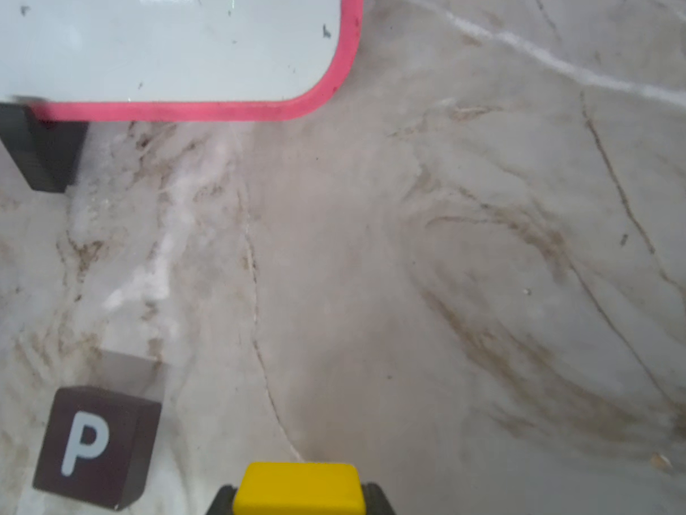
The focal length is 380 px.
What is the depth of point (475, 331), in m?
0.13
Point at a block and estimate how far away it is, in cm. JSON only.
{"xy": [102, 424], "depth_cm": 11.9}
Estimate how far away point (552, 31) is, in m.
0.14
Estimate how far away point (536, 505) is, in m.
0.12
